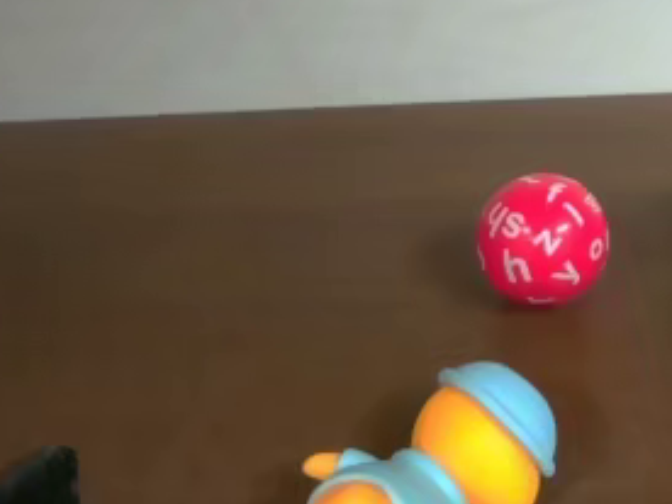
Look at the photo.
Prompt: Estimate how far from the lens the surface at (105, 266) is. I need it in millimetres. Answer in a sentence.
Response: From the lens, the surface at (105, 266) is about 491 mm away.

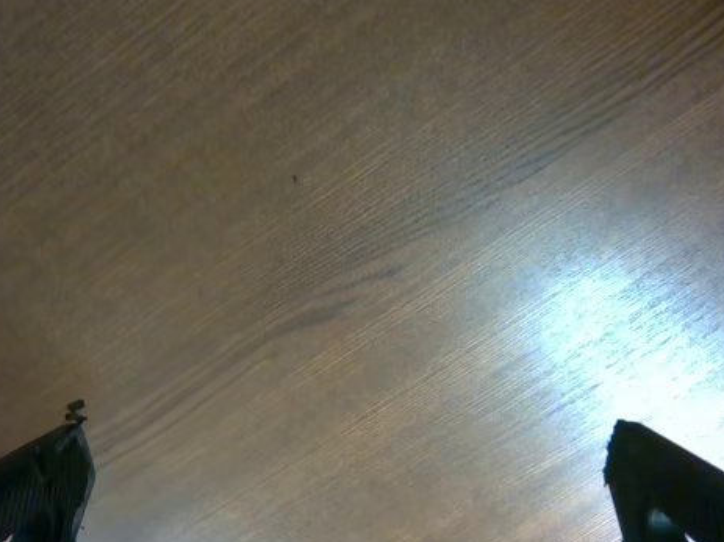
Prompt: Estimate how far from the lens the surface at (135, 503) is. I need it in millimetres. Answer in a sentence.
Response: From the lens, the surface at (135, 503) is about 348 mm away.

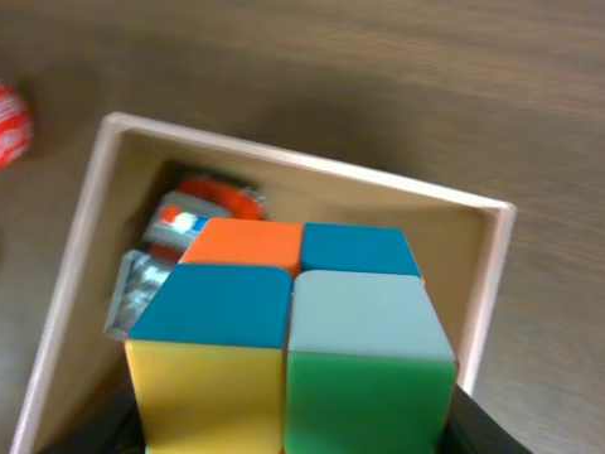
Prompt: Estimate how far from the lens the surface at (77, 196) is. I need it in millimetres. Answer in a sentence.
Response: From the lens, the surface at (77, 196) is about 299 mm away.

